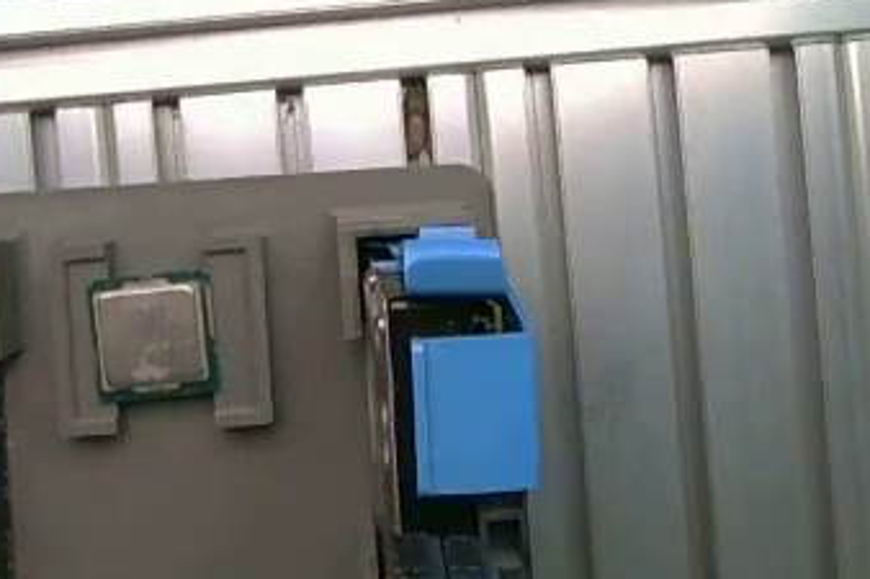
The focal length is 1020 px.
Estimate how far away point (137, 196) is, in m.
0.32
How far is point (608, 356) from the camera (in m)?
0.33
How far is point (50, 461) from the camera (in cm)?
31.9
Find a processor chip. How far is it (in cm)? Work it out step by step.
Pixel: (153, 322)
Endpoints: (148, 279), (159, 397)
Span in pixels = √((159 − 148)² + (397 − 279)²) = 119 px
Actual span ≈ 3.6 cm
Distance from the camera = focal length × actual span / span in pixels = 1020 × 3.6 / 119 = 30.9 cm
